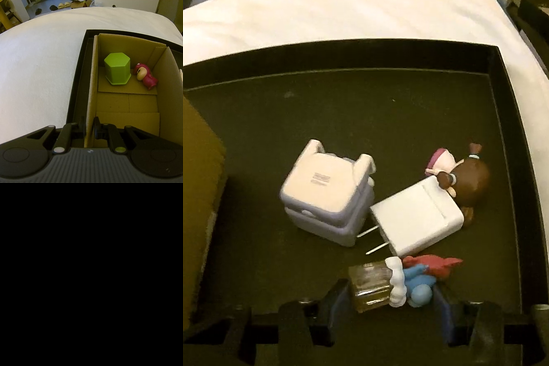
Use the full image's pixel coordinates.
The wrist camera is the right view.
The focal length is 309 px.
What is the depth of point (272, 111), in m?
0.236
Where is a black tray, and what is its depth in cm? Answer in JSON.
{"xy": [519, 173], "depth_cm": 18.7}
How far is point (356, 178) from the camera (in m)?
0.157
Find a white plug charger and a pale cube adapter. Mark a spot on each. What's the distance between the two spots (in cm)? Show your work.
White plug charger: pixel (416, 222), depth ≈ 17.0 cm
Pale cube adapter: pixel (326, 197), depth ≈ 15.2 cm
Difference in the image plane ≈ 4.8 cm
Depth difference = 17.0 - 15.2 = 1.8 cm
Total distance = √(difference in the image plane² + depth difference²) = √(4.8² + 1.8²) = 5.1 cm
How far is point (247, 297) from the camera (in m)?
0.170
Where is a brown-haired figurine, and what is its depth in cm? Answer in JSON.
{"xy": [470, 176], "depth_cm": 17.3}
